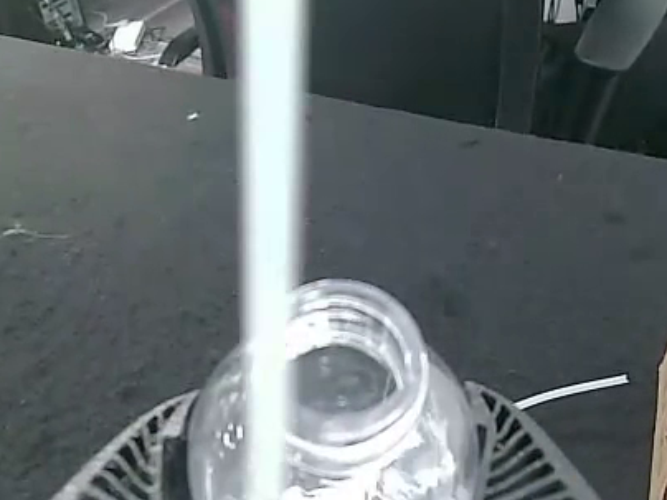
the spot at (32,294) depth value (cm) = 35
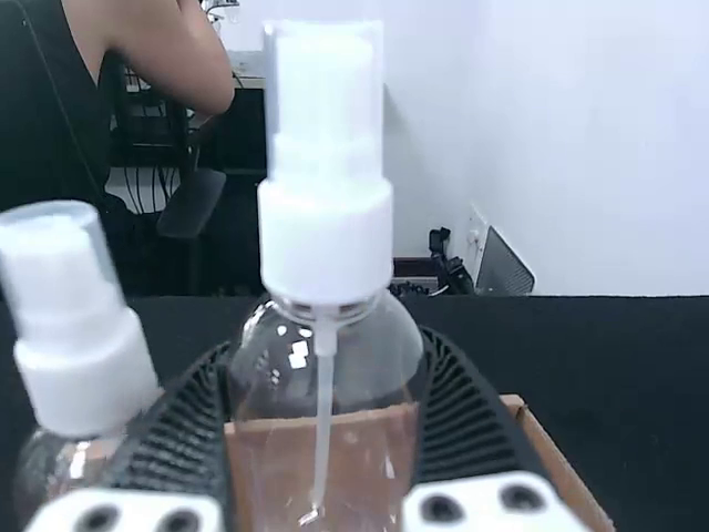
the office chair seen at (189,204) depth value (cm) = 77
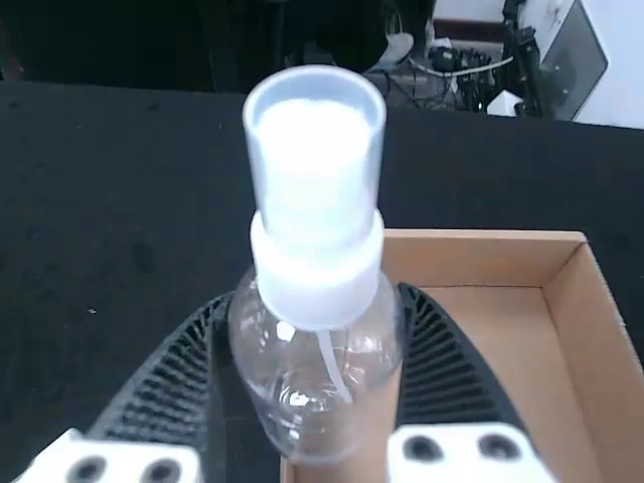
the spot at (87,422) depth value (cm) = 24
